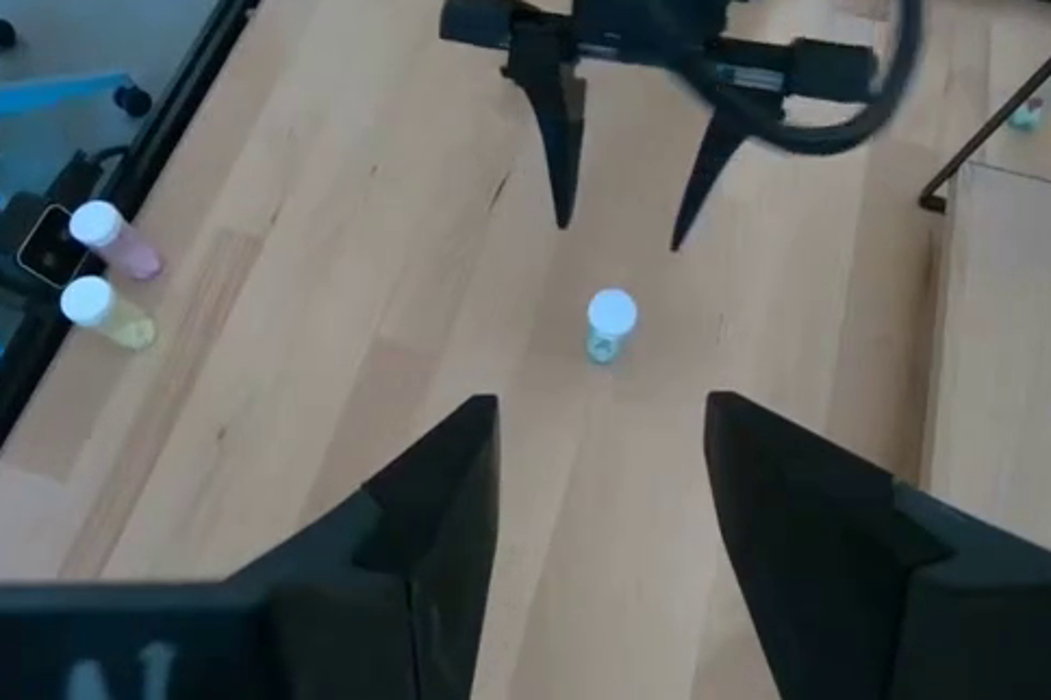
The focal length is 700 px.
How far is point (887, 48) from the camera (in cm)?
52.6
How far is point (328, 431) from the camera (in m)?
0.42
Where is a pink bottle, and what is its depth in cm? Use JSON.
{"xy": [100, 231], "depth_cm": 40.3}
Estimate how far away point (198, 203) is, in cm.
48.0
